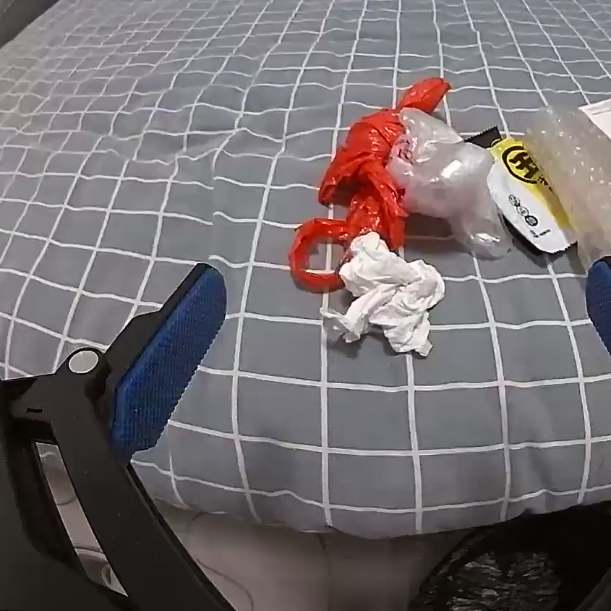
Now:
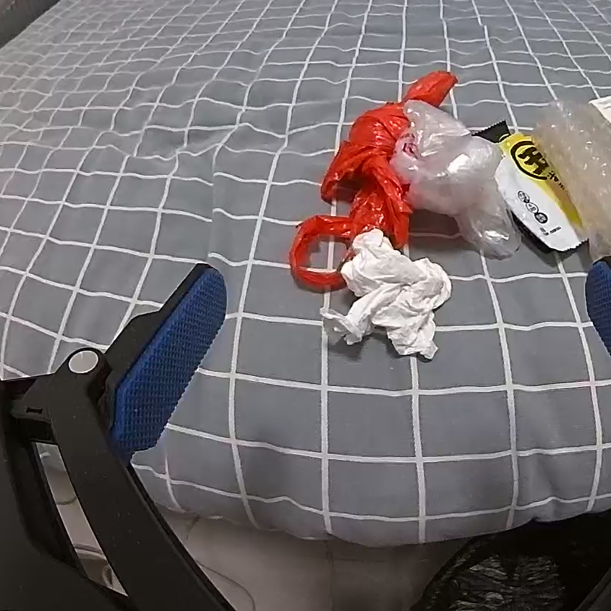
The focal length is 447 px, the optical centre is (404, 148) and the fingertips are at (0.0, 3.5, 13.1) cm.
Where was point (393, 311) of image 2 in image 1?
[389, 310]
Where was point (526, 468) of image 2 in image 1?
[518, 461]
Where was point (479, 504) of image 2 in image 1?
[473, 495]
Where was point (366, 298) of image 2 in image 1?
[364, 298]
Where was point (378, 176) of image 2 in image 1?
[374, 181]
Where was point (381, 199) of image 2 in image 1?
[377, 203]
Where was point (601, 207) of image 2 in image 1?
[590, 211]
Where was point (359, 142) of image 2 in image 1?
[355, 148]
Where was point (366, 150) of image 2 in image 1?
[362, 155]
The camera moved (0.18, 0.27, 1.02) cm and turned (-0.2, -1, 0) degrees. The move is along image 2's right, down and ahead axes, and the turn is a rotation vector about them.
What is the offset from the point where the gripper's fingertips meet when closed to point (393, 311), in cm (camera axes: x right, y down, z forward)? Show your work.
Same point in image 1: (389, 310)
Lens distortion: small
Without the rotation = (389, 310) rotated by (0.2, 1, 0) degrees = (397, 308)
Shift in x = 397 - 393 = 4 px, too small to triangulate
Depth by eye ≈ 22.1 cm
Right of the camera ≈ -0.6 cm
Down from the camera ≈ 8.5 cm
Offset = (right, down, depth) - fingertips = (-0.6, 8.5, 22.1) - (0.0, 3.5, 13.1) = (-0.6, 5.0, 9.0) cm
Would the fingertips close on that exact spot? no
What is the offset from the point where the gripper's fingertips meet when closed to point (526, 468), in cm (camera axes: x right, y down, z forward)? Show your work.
Same point in image 1: (518, 461)
Lens distortion: too large to triangulate
Depth by eye ≈ 17.6 cm
Right of the camera ≈ 6.2 cm
Down from the camera ≈ 16.2 cm
Offset = (right, down, depth) - fingertips = (6.2, 16.2, 17.6) - (0.0, 3.5, 13.1) = (6.2, 12.7, 4.5) cm
Would the fingertips close on that exact spot? no
